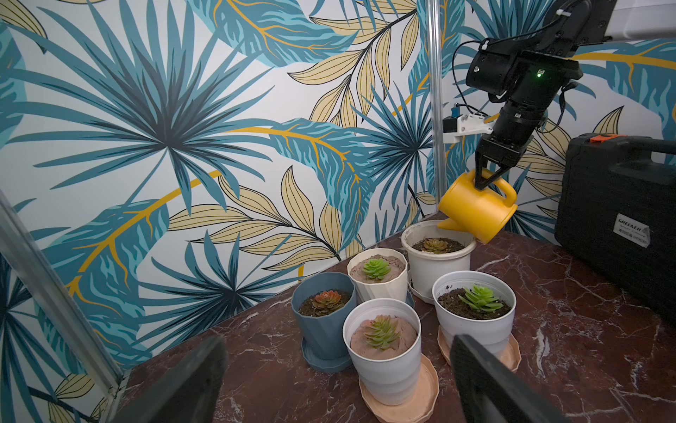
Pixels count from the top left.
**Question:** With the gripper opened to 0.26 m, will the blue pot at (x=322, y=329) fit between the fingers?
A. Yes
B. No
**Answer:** A

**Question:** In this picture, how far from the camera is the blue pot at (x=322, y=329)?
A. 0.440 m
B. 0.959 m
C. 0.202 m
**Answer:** A

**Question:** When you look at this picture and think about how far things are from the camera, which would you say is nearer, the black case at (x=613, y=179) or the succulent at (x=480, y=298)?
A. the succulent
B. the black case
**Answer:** A

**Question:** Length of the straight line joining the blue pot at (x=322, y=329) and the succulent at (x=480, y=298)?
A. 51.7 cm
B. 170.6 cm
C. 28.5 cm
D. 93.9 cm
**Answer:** C

